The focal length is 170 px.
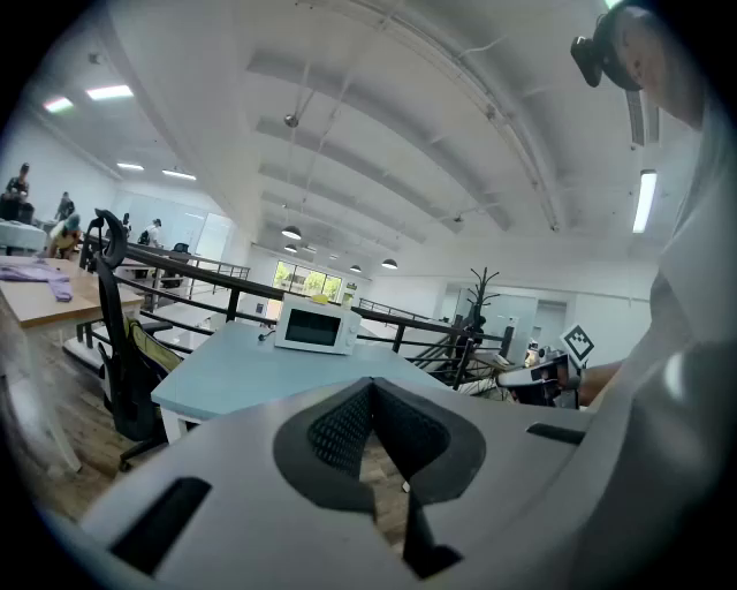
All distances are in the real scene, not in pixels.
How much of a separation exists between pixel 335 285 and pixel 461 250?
446.9 centimetres

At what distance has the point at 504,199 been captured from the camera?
2.762 metres

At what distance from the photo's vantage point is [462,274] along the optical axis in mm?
4695

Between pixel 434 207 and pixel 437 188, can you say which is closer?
pixel 437 188

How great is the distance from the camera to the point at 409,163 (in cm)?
284.6

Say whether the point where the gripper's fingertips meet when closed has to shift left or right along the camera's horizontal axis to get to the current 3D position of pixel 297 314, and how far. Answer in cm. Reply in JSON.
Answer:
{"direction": "left", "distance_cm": 36.8}

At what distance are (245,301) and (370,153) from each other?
24.424 feet

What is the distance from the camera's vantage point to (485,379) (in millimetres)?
2822

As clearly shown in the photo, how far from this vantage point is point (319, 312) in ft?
2.873

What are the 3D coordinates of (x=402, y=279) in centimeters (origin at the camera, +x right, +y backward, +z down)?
(120.4, -644.4, -55.4)

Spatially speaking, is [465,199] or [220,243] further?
[220,243]

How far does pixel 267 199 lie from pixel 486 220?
20.643ft

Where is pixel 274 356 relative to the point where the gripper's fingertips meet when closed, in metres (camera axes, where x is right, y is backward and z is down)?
(-0.439, -0.591, 0.228)

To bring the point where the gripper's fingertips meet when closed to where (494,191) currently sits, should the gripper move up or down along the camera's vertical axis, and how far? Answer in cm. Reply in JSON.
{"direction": "up", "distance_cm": 199.2}

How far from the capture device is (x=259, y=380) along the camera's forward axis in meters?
0.498

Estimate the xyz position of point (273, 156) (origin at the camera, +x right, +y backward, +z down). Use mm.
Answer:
(-2238, -3084, -3194)

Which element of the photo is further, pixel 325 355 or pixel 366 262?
pixel 366 262

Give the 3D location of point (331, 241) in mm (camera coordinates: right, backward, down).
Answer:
(-1536, -6545, -2064)

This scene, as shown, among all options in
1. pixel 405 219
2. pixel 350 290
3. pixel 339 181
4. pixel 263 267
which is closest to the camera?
pixel 350 290

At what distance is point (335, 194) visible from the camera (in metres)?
4.451

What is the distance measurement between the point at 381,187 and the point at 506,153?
2.736m

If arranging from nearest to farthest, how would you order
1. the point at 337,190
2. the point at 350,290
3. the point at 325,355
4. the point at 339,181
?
the point at 325,355 → the point at 350,290 → the point at 339,181 → the point at 337,190

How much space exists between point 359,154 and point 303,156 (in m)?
1.271

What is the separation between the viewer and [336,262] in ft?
21.029

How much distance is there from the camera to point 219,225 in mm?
3856

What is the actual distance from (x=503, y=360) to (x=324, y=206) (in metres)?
5.802

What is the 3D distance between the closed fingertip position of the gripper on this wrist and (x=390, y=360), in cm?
106.6
